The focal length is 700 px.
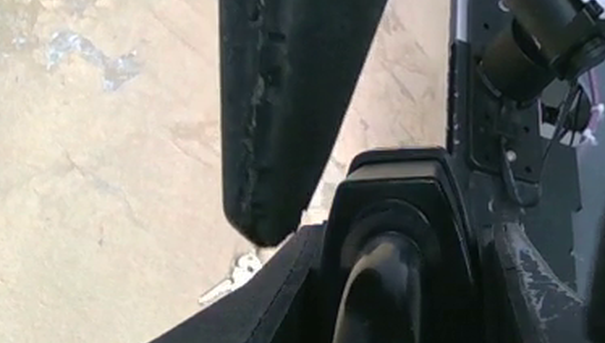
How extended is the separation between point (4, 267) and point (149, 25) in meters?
0.189

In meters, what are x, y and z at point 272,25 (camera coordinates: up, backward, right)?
(0.016, -0.075, -0.003)

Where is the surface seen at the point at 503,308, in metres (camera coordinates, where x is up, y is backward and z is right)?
(-0.021, -0.102, 0.030)

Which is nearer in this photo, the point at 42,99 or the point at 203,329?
the point at 203,329

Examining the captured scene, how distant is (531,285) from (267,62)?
0.053 metres

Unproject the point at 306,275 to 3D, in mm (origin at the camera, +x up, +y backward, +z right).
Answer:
(-16, -114, 1)

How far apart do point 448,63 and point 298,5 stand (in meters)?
0.543

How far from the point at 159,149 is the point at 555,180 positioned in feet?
1.045

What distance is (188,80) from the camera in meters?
0.506

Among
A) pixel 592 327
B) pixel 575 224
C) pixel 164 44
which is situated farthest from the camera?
pixel 575 224

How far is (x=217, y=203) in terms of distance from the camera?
0.474m

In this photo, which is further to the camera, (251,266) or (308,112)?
(251,266)

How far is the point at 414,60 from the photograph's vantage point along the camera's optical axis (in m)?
0.587

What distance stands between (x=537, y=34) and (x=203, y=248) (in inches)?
11.06

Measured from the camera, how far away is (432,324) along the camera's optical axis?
10.4cm

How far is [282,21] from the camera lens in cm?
7.5

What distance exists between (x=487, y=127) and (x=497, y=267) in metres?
0.470

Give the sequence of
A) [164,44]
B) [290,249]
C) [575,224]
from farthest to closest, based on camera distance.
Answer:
[575,224], [164,44], [290,249]

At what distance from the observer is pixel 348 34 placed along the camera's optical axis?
8.7 cm

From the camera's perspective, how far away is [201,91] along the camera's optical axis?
1.662ft

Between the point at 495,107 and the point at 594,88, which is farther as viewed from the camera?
the point at 594,88

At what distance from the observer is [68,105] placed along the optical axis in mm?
471

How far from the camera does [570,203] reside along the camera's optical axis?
0.563 metres
